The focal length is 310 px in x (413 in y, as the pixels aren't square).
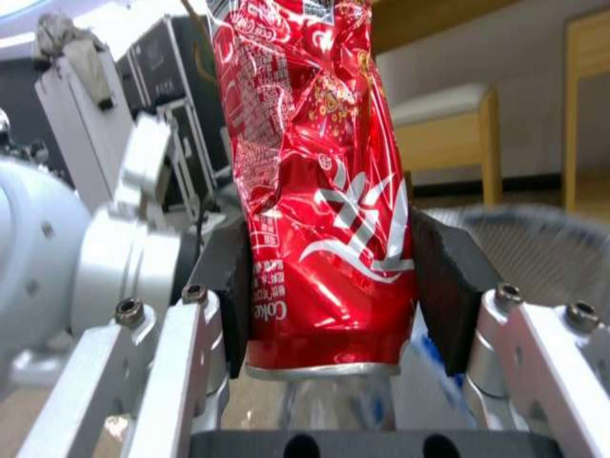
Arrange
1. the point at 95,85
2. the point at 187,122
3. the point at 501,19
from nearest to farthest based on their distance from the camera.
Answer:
the point at 501,19
the point at 95,85
the point at 187,122

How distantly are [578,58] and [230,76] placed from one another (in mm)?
918

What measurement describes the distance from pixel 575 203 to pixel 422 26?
0.704m

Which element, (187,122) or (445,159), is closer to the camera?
(445,159)

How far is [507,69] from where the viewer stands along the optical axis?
3.863 ft

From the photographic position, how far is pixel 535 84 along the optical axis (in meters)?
1.141

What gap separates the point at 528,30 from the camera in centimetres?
110.6

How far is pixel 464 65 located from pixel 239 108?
1403 mm

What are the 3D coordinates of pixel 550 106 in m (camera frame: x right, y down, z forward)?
(0.900, -0.341, 1.136)

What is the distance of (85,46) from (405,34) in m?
1.773

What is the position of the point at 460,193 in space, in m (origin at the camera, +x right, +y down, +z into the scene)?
(0.673, -0.117, 1.348)

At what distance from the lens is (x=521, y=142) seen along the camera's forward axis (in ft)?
4.019

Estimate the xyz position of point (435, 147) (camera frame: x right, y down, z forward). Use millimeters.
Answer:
(403, -193, 967)

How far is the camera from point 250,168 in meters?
0.113

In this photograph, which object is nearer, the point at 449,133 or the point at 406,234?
the point at 406,234

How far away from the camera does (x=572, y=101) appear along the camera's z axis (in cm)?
74.1

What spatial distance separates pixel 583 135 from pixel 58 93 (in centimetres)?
254.8

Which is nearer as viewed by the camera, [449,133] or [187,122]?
[449,133]

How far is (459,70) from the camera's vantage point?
127.2cm

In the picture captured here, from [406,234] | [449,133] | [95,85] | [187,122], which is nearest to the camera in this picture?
[406,234]

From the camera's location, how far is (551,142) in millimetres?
1170

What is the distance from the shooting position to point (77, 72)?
5.698ft

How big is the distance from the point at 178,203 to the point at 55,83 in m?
0.902
